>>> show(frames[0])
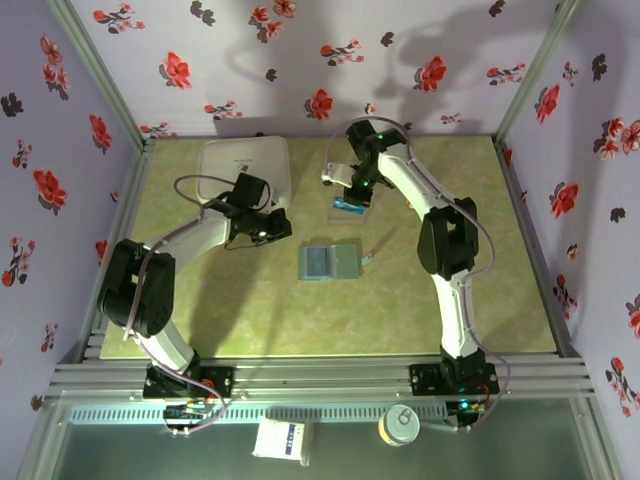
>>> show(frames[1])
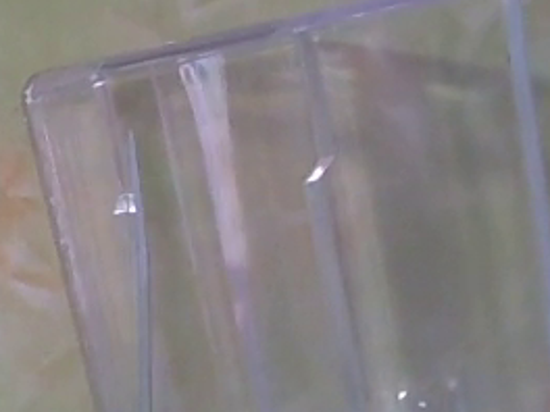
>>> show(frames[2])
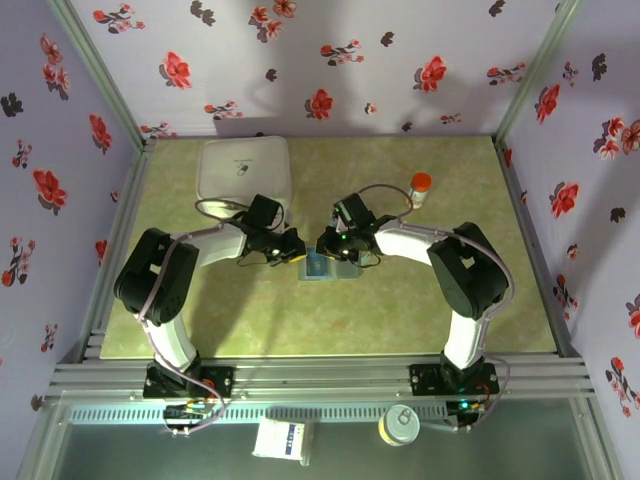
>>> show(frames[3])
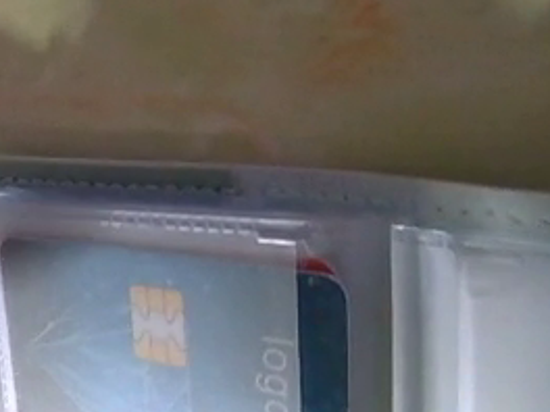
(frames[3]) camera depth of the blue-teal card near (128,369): 114 mm.
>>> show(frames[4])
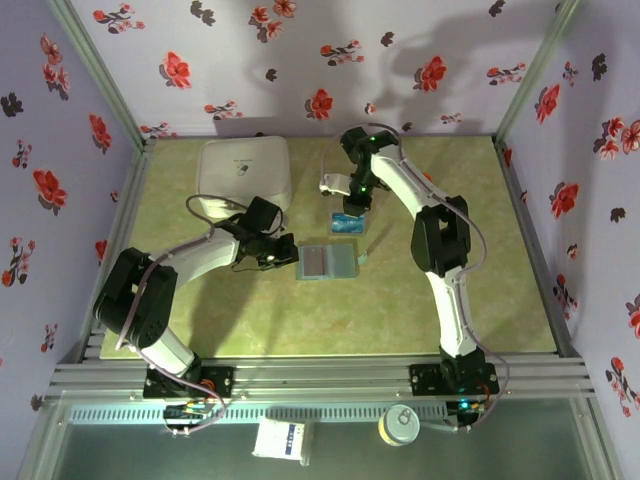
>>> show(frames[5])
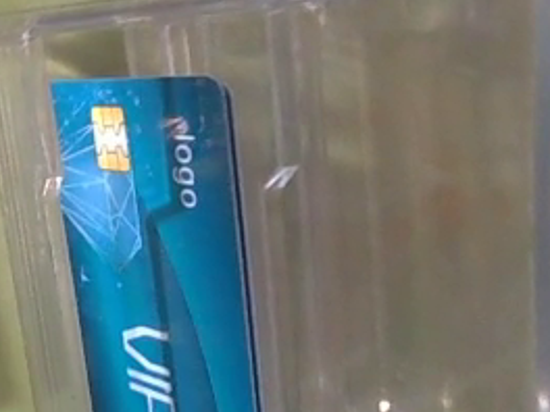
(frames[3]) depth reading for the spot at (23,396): 125 mm.
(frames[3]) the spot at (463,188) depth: 96 mm.
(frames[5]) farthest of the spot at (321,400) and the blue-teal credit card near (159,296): The spot at (321,400).
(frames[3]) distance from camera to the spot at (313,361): 101 mm.
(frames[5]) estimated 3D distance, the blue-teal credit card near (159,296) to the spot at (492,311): 80 mm.
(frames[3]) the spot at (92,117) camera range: 122 mm.
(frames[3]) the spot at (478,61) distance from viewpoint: 95 mm.
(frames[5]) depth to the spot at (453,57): 167 mm.
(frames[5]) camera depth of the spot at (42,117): 159 mm.
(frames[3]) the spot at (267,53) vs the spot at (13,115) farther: The spot at (13,115).
